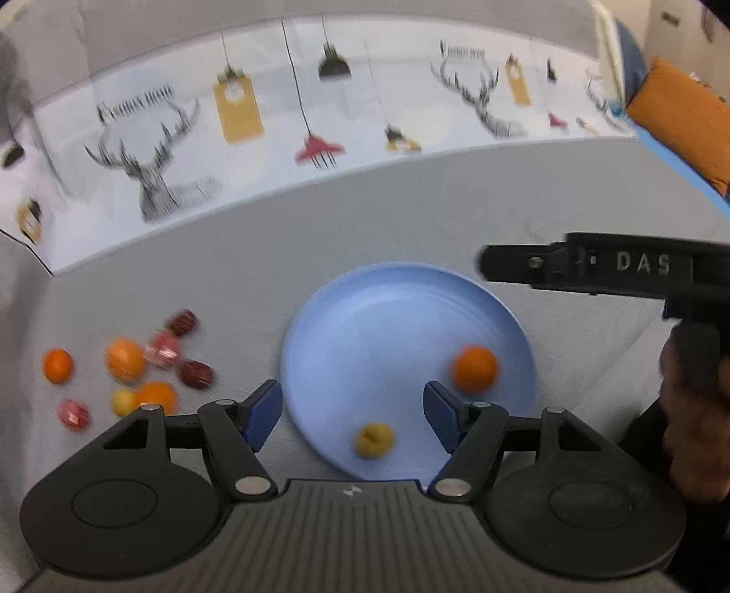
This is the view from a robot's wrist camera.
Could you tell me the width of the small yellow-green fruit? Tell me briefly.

About 0.030 m, judging by the image.

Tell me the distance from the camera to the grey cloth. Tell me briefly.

0.406 m or so.

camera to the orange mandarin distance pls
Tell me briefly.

Roughly 0.245 m from the viewpoint.

